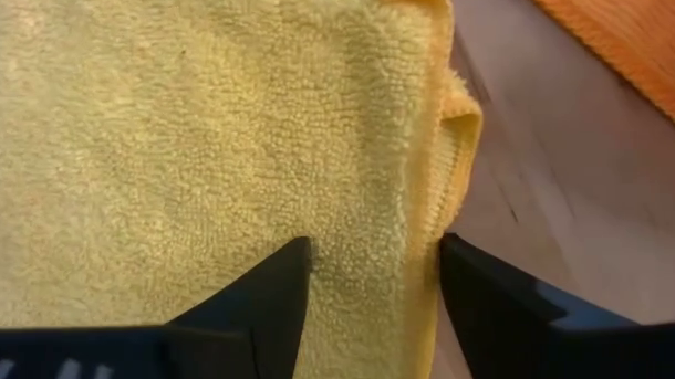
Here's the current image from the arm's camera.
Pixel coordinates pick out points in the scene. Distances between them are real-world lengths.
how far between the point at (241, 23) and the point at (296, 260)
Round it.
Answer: 7 cm
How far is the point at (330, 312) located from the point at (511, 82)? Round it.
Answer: 8 cm
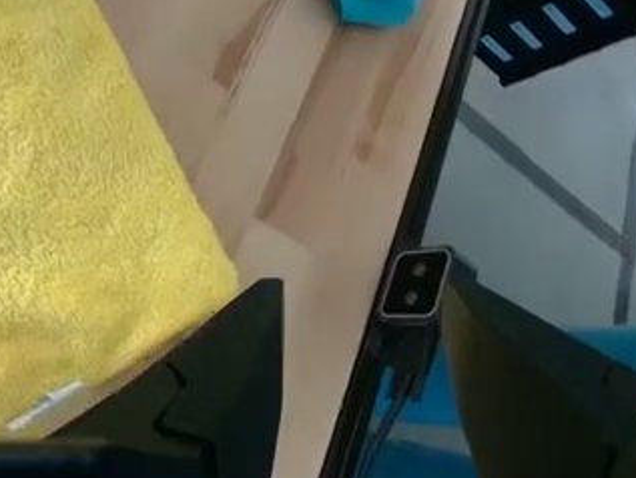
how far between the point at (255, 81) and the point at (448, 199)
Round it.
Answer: 128 cm
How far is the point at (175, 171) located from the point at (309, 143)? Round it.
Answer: 10 cm
